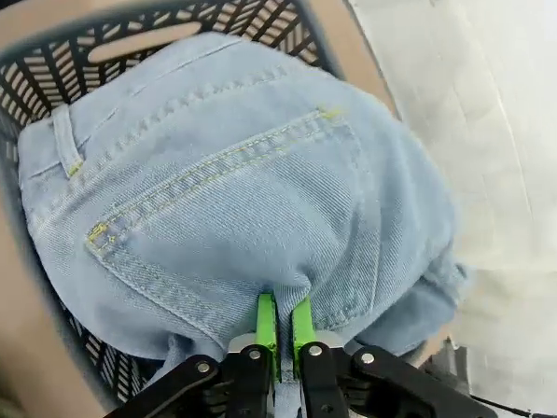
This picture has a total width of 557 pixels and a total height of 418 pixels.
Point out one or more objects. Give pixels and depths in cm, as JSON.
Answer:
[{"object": "pale shorts", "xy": [239, 186], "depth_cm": 12.2}, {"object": "basket", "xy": [20, 84], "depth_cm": 15.5}]

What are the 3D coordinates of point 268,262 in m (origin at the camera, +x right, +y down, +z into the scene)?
(-0.004, 0.020, 0.123)

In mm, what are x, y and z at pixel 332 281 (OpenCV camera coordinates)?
(23, 31, 140)

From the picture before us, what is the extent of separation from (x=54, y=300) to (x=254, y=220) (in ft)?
0.347

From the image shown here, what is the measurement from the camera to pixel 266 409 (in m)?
0.080

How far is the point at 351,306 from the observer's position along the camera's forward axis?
14.3 cm

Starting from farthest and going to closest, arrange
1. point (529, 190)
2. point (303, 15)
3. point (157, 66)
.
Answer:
point (529, 190), point (303, 15), point (157, 66)

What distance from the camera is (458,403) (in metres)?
0.076

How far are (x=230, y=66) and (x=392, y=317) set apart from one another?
0.498ft

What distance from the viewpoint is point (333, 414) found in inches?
3.00

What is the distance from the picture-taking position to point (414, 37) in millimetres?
1309

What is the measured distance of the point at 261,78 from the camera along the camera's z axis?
0.140 metres

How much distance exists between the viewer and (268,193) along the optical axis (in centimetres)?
12.4

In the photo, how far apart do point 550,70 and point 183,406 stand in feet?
4.612

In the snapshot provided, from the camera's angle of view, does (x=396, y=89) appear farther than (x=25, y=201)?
Yes

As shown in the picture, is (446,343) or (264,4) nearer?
(264,4)

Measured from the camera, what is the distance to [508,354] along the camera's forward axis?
4.654 ft

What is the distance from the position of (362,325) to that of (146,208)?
107mm
